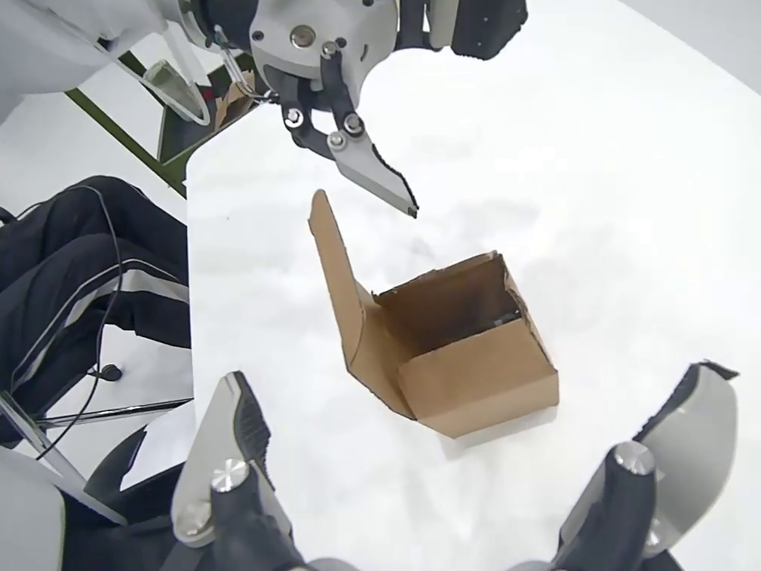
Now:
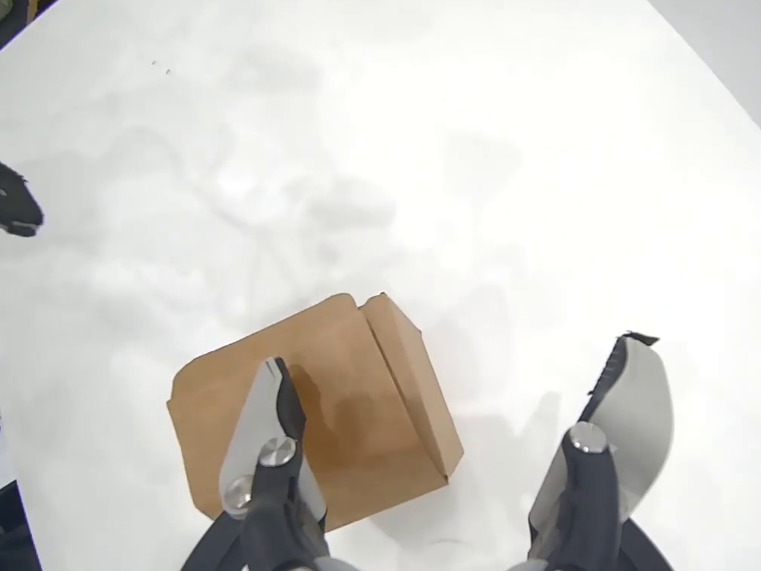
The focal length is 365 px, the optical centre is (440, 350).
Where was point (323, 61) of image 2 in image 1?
[474, 137]
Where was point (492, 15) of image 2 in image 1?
[605, 98]
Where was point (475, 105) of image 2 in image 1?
[595, 160]
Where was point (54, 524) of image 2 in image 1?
hidden
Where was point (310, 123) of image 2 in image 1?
[463, 179]
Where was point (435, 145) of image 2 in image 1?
[562, 189]
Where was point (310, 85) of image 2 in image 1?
[463, 154]
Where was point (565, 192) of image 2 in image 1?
[675, 218]
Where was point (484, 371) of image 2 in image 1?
[609, 358]
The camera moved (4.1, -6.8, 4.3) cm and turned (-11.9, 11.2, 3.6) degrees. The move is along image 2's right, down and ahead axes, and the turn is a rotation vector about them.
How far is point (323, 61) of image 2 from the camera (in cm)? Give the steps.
Same point in image 1: (474, 137)
Lens distortion: too large to triangulate
Depth by eye ~ 27.4 cm
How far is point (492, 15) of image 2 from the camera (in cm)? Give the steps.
Same point in image 1: (605, 98)
Lens distortion: too large to triangulate
Depth by eye ~ 25.8 cm
